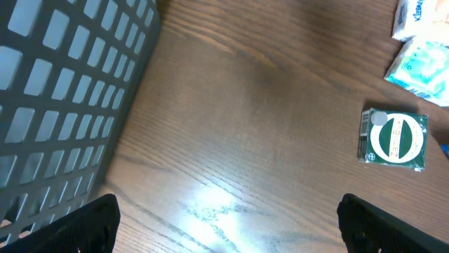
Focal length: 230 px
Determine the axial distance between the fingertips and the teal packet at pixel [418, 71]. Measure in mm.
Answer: 185 millimeters
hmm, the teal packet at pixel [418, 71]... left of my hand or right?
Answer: right
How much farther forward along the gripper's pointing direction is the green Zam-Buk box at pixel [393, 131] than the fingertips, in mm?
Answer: 159 millimeters
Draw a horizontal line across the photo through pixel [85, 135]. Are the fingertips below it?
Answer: yes
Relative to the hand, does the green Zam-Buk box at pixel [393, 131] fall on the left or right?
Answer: right
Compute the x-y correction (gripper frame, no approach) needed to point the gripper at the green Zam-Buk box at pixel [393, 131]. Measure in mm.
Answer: right: 192 millimeters and down: 45 millimeters
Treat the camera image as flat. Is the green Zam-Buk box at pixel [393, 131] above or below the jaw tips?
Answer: above
